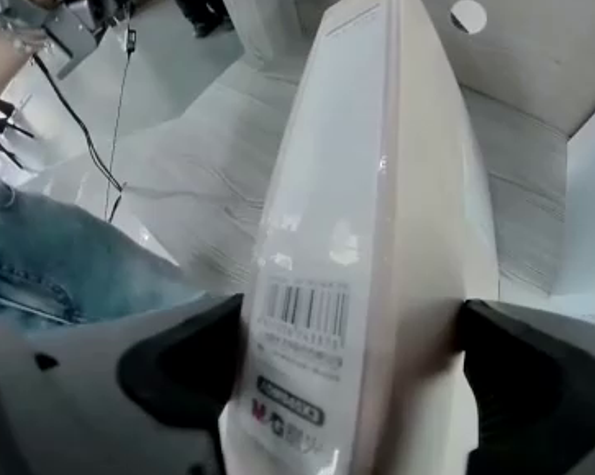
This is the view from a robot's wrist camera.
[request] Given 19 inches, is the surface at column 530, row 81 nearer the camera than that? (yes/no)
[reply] yes
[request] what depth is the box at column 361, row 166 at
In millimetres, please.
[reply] Depth: 69 millimetres.
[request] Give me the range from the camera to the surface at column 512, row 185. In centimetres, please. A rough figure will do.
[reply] Its depth is about 24 centimetres.
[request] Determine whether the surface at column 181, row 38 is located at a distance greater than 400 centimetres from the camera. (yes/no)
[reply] no
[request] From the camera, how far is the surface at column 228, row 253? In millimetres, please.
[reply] Its depth is about 326 millimetres.
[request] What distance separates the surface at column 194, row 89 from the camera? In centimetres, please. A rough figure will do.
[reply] I'd estimate 138 centimetres.
